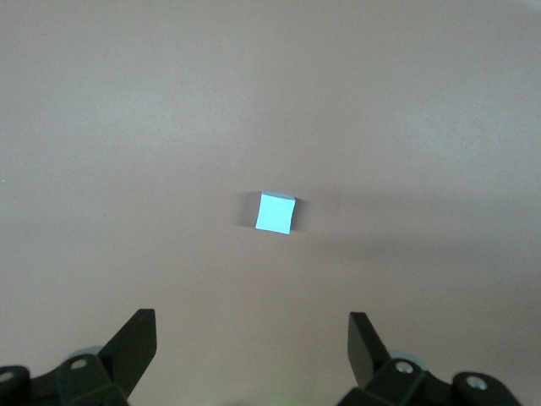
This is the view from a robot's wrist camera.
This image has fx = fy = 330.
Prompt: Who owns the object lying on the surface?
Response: The photo doesn't show who owns it, so I can't tell.

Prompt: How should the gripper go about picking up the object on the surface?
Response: Centre the open fingers over it, line them up with two opposite sides, and close gently.

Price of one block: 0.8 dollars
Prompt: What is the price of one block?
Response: One block is priced at 0.8 dollars.

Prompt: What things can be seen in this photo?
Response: A small light blue block on a plain greyish surface, and two black gripper fingers at the bottom edge.

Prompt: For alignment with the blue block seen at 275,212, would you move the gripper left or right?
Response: right

